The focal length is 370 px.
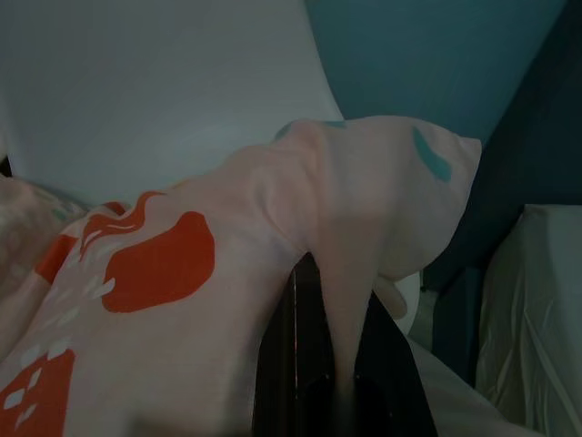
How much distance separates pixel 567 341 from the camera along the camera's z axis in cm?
45.4

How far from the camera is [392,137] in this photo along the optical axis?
12.4 cm

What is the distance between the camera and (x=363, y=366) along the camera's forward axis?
0.07 metres

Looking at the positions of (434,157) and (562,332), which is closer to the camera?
(434,157)

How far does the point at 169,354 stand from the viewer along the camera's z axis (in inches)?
3.79

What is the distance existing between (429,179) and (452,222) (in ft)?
0.07

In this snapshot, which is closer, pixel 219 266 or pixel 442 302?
pixel 219 266

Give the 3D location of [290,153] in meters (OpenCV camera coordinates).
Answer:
(0.000, -0.022, 0.131)

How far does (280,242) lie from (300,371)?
5.0cm

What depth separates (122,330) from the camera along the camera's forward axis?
0.369 ft

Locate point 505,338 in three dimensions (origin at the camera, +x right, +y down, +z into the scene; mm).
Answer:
(331, 191, 567)

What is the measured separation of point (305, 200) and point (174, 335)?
2.08 inches

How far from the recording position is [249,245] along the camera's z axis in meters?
0.11

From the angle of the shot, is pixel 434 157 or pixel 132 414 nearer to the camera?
pixel 132 414

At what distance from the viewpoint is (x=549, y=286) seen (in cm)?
50.7

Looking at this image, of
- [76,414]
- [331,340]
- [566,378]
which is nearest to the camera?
[331,340]

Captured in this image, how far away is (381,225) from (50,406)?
11.1 centimetres

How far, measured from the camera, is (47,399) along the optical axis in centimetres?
11.4

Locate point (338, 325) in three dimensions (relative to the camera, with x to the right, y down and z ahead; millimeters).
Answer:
(9, 22, 73)

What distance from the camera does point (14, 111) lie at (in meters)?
0.35

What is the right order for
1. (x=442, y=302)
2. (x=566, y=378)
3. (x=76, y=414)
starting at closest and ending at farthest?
(x=76, y=414)
(x=566, y=378)
(x=442, y=302)

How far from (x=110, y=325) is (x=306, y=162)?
8.3 cm

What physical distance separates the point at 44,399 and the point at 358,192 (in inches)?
4.58
